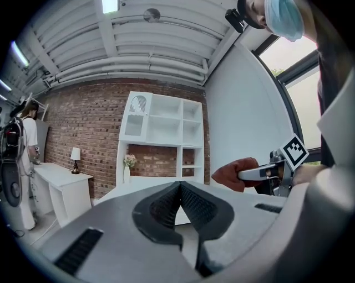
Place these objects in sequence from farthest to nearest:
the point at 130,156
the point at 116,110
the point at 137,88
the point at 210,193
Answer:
the point at 137,88, the point at 116,110, the point at 130,156, the point at 210,193

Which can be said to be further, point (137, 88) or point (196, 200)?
point (137, 88)

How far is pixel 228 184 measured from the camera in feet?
0.65

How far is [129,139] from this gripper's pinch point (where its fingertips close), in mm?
898

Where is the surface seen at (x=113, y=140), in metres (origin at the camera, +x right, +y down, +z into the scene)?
(-0.947, -0.002, 1.059)

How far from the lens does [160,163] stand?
3.861 ft

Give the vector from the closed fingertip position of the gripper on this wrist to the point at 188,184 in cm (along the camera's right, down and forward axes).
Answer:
(0.4, 0.2, -1.3)

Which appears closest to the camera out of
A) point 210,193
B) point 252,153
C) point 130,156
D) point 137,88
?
point 210,193

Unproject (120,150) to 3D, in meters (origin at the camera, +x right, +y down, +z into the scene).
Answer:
(-0.646, 0.104, 0.829)

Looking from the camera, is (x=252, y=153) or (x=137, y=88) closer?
(x=252, y=153)

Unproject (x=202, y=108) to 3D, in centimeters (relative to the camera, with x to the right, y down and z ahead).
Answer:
(48.1, -64.0, 156.0)

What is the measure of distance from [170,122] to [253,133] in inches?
40.09

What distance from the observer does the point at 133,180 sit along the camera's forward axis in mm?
965

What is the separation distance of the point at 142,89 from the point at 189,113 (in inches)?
37.64

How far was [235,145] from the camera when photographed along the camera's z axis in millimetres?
967

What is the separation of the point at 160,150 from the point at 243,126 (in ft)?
3.79

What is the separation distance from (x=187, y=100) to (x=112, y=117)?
3.932ft

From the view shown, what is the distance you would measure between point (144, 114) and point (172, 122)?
0.38 metres

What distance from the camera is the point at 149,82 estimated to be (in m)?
1.38

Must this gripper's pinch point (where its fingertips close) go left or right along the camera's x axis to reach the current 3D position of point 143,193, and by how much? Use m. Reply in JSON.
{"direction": "left", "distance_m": 0.043}

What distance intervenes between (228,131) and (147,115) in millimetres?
1097

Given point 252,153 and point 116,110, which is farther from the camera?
point 116,110

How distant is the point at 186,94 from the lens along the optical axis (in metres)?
1.53

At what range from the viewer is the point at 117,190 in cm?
63.0

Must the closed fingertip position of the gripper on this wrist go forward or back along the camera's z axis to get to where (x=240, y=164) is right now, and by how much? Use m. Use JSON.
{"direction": "forward", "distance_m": 0.092}

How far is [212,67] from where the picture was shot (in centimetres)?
122.1

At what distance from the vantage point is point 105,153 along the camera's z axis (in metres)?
0.99
